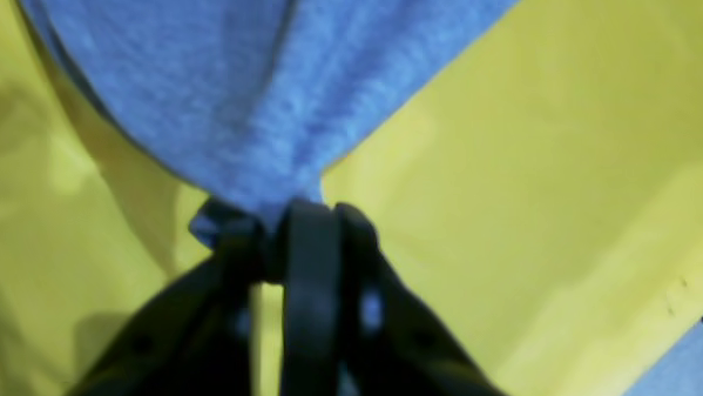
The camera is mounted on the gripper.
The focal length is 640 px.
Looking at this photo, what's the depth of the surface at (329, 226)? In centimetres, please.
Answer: Its depth is about 10.8cm.
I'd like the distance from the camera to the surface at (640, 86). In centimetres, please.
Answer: Its depth is about 30.3cm.
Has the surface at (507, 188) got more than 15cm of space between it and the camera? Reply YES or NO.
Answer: YES
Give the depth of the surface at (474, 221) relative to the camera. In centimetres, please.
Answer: Roughly 28.3cm.
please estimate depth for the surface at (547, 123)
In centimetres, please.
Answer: It's 29.1cm away.
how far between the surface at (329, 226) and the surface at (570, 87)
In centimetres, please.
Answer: roughly 21.5cm
